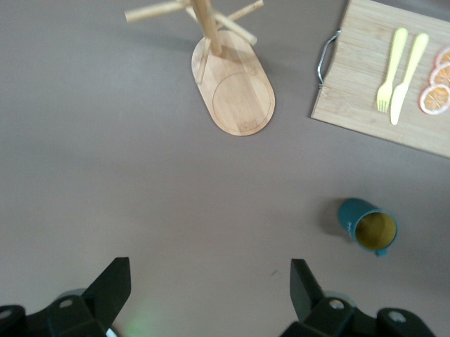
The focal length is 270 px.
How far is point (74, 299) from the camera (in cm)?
10.8
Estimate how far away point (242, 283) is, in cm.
64.2
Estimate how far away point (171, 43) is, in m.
0.562
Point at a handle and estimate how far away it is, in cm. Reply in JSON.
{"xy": [401, 36], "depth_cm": 51.8}
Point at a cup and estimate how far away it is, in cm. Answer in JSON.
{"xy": [370, 225], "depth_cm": 58.1}
